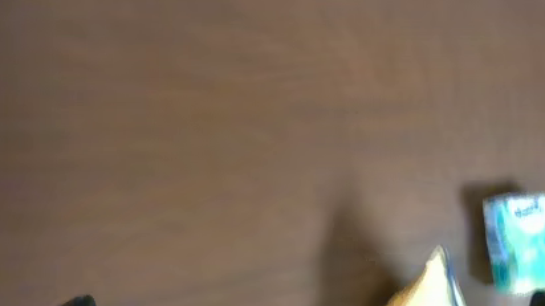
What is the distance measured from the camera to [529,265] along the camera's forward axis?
313mm

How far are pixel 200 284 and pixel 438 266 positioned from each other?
169mm

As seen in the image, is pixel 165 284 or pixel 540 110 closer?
pixel 165 284

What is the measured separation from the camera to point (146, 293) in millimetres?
316

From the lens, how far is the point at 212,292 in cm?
32.0

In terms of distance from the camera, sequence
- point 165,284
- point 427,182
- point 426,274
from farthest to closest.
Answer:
point 427,182 > point 165,284 > point 426,274

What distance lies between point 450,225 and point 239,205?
173 millimetres

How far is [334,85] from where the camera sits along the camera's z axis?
0.34m

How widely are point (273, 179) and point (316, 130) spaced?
5.1 centimetres

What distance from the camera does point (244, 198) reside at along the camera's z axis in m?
0.33

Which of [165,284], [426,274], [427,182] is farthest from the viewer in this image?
[427,182]

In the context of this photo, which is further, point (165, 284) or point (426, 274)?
point (165, 284)

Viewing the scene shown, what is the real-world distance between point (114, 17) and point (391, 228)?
0.27m

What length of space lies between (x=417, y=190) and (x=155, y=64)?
0.23 m

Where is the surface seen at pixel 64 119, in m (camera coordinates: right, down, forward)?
(-0.147, -0.023, 0.324)

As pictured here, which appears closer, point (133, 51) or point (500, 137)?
point (133, 51)

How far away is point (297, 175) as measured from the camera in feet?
1.10

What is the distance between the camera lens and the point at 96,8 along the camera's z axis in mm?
334

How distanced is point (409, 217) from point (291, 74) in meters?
0.15

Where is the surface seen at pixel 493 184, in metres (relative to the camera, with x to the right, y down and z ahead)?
(0.190, 0.027, 0.350)

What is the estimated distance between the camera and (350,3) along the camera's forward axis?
354 mm

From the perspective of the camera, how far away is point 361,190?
0.34 meters

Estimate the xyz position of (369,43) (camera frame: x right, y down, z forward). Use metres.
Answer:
(0.080, -0.091, 0.352)
